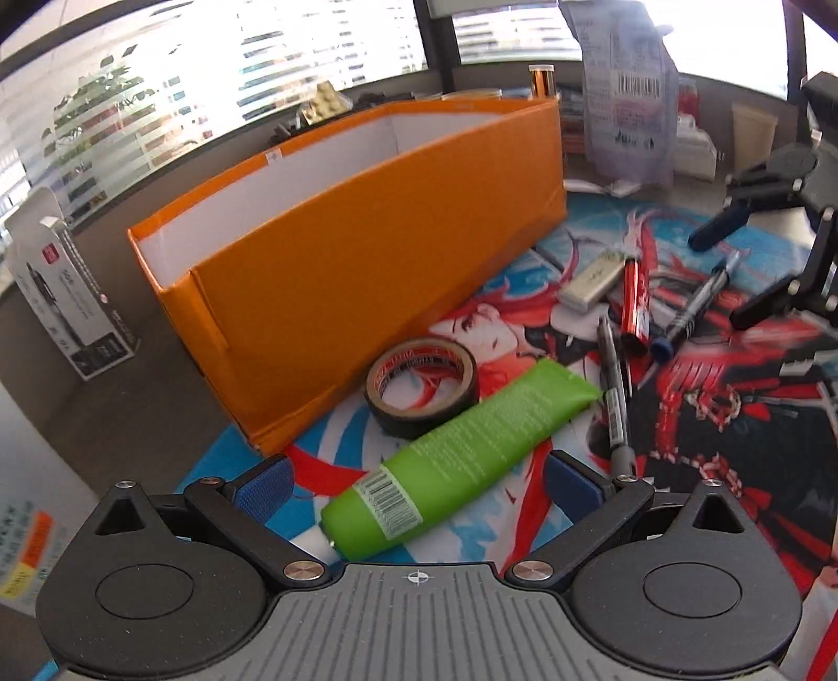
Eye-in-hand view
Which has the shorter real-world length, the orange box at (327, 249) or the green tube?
the green tube
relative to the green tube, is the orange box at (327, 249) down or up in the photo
up
